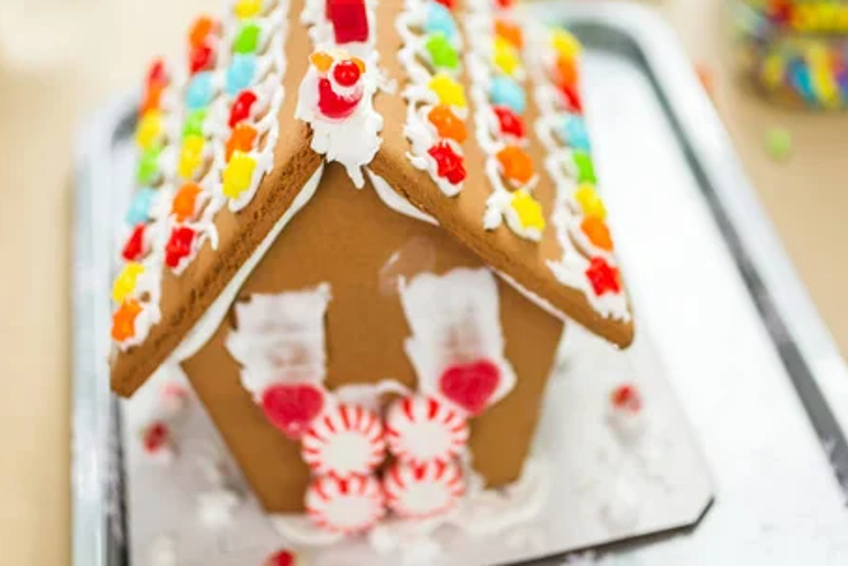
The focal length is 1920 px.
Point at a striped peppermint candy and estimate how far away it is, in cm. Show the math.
Position in the image: (345, 441)
Endpoints: (302, 452), (382, 431)
Size in the image = sqrt((382 - 302)**2 + (452 - 431)**2) = 83 px
Real size ~ 2.7 cm
Distance from the camera = focal length * real size / size in the image = 1920 * 2.7 / 83 = 62.5 cm
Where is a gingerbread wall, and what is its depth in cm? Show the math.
Position in the image: (367, 334)
Endpoints: (184, 364), (562, 327)
Size in the image = sqrt((562 - 184)**2 + (364 - 327)**2) = 380 px
Real size ~ 12.2 cm
Distance from the camera = focal length * real size / size in the image = 1920 * 12.2 / 380 = 61.6 cm
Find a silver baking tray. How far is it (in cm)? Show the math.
Position in the image: (680, 298)
Endpoints: (73, 261), (845, 366)
Size in the image = sqrt((845 - 73)**2 + (366 - 261)**2) = 779 px
Real size ~ 29.0 cm
Distance from the camera = focal length * real size / size in the image = 1920 * 29.0 / 779 = 71.5 cm
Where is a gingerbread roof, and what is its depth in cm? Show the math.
Position in the image: (369, 107)
Endpoints: (137, 171), (575, 85)
Size in the image = sqrt((575 - 137)**2 + (171 - 85)**2) = 446 px
Real size ~ 14.2 cm
Distance from the camera = focal length * real size / size in the image = 1920 * 14.2 / 446 = 61.1 cm
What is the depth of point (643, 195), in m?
0.788
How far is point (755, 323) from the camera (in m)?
0.722
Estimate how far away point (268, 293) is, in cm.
59.9
